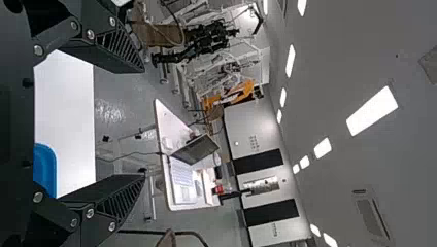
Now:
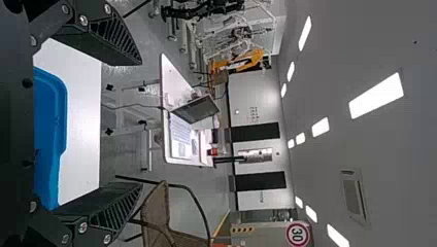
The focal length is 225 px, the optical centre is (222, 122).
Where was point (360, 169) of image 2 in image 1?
[371, 186]
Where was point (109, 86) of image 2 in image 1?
[105, 138]
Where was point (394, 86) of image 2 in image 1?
[387, 99]
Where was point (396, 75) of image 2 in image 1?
[386, 89]
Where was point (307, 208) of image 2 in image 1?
[325, 236]
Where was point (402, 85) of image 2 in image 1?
[395, 98]
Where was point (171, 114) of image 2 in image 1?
[171, 158]
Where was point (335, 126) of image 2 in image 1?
[337, 145]
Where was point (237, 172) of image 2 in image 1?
[246, 206]
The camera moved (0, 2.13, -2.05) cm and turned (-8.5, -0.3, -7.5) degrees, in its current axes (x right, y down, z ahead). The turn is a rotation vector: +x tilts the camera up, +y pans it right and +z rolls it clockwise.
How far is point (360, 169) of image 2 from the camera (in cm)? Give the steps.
In image 1: (371, 186)
Lens distortion: small
With the camera's turn undone = (371, 186) rotated by (8.5, 0.3, 7.5) degrees = (360, 169)
Disparity in x = 360 - 360 = 0 px, too small to triangulate
Estimated depth: about 345.0 cm
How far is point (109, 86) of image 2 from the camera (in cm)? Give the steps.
In image 1: (105, 138)
Lens distortion: small
With the camera's turn undone = (105, 138) rotated by (8.5, 0.3, 7.5) degrees = (107, 89)
Disparity in y = 89 - 86 = 3 px, too small to triangulate
Estimated depth: about 131.5 cm
